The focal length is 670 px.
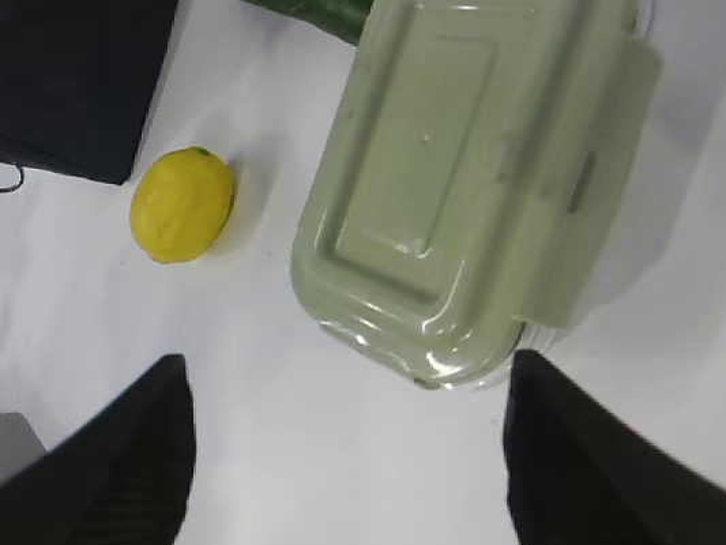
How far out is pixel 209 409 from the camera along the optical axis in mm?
373

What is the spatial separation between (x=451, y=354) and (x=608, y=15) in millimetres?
108

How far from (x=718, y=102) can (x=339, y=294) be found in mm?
142

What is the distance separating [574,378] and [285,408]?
5.90 inches

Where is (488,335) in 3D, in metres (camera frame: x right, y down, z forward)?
(0.037, 0.019, 0.201)

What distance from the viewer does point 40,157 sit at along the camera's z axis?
1.390ft

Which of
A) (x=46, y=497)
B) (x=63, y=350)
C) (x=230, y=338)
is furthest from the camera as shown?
(x=63, y=350)

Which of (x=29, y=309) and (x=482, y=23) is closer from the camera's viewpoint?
(x=482, y=23)

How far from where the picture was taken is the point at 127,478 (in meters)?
0.09

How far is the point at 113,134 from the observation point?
44.3cm

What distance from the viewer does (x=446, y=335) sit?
0.21 metres

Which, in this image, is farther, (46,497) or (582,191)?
(582,191)

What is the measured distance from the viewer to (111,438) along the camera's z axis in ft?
0.29

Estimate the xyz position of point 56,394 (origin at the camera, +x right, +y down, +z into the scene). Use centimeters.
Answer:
(-22.4, 8.9, 49.1)

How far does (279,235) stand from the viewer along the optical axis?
0.36 m

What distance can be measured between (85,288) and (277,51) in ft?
0.76

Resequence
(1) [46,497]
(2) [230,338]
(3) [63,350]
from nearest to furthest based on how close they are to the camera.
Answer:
1. (1) [46,497]
2. (2) [230,338]
3. (3) [63,350]

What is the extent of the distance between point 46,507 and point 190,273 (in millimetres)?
341

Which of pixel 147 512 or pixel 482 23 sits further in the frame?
pixel 482 23

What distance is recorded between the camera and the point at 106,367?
45.1 centimetres

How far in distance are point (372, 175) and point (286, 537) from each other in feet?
0.61

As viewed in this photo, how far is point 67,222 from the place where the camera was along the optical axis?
1.714 feet

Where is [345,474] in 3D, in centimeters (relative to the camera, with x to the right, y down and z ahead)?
(-0.8, 9.1, 30.4)
